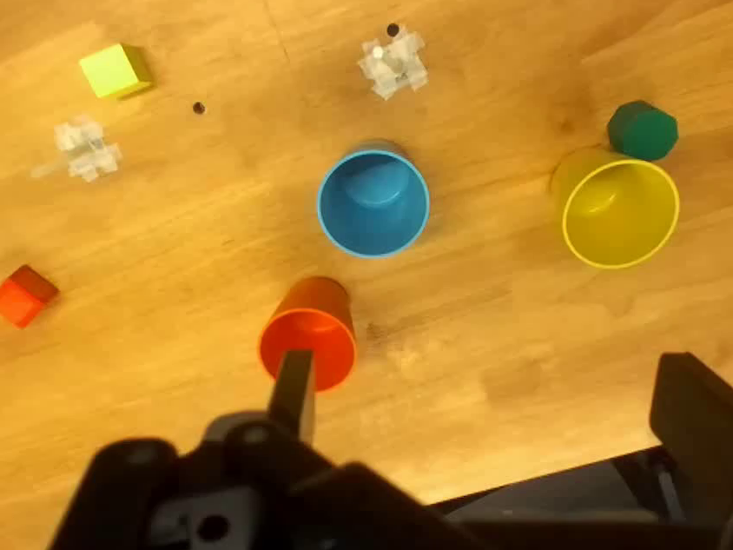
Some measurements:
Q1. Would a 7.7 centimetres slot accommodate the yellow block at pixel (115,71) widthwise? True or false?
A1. True

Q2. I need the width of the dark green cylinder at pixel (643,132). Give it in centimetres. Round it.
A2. 5 centimetres

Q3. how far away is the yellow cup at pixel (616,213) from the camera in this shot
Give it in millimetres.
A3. 501 millimetres

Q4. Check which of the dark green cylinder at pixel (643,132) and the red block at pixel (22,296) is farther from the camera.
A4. The red block

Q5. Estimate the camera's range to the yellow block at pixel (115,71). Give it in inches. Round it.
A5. 18 inches

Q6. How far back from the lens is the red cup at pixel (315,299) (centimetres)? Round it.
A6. 50 centimetres

